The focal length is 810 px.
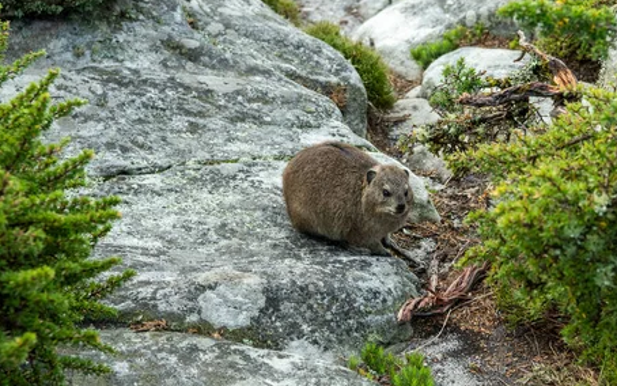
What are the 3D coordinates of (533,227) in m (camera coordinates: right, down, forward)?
(1.09, 0.17, 3.91)

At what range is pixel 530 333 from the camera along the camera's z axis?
6210 mm

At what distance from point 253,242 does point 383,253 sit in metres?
1.32

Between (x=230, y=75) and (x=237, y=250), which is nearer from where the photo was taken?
(x=237, y=250)

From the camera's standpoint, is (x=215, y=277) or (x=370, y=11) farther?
(x=370, y=11)

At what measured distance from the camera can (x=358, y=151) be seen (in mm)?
7758

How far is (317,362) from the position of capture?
5.36 m

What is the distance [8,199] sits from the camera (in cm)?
357

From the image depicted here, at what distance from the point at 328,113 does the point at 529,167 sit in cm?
492

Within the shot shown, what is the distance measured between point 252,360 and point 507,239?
1.85 m

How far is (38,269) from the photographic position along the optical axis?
11.2 ft

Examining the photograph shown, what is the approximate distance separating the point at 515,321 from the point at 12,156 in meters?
3.96

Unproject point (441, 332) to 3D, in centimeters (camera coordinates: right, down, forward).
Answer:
(105, 111, 642)

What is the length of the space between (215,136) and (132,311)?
3.07m

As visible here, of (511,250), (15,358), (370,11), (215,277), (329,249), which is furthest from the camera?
(370,11)

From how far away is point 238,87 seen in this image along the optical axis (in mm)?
8982

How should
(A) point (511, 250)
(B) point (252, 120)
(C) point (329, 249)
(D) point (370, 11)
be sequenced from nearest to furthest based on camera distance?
(A) point (511, 250)
(C) point (329, 249)
(B) point (252, 120)
(D) point (370, 11)

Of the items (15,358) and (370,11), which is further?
(370,11)

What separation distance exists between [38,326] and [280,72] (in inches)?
258

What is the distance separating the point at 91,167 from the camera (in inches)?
290

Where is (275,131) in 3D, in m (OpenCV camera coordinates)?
(-0.35, -0.66, 8.65)

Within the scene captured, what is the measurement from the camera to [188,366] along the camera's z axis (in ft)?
16.1

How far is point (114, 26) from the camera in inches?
354
